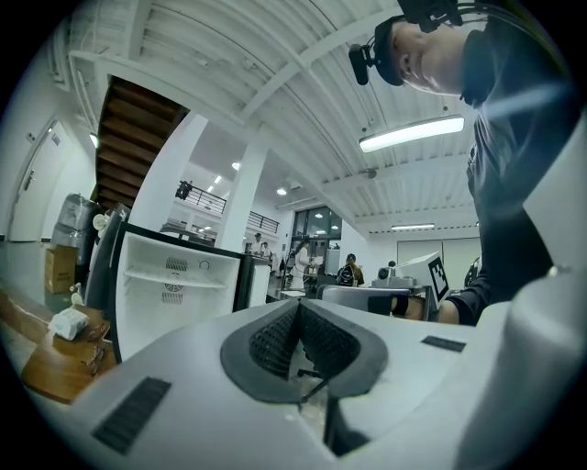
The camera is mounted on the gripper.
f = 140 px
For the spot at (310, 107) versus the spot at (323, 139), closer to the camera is the spot at (310, 107).
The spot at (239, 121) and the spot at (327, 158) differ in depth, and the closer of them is the spot at (239, 121).
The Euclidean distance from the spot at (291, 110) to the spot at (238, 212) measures 1.44 m.
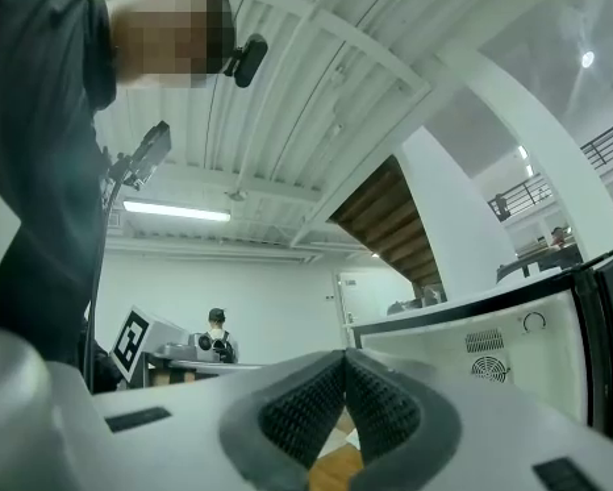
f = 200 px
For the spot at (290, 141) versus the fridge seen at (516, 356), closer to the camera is the fridge seen at (516, 356).
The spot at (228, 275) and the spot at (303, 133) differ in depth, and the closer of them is the spot at (303, 133).
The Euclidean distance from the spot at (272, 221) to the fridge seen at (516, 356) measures 3.22 m.
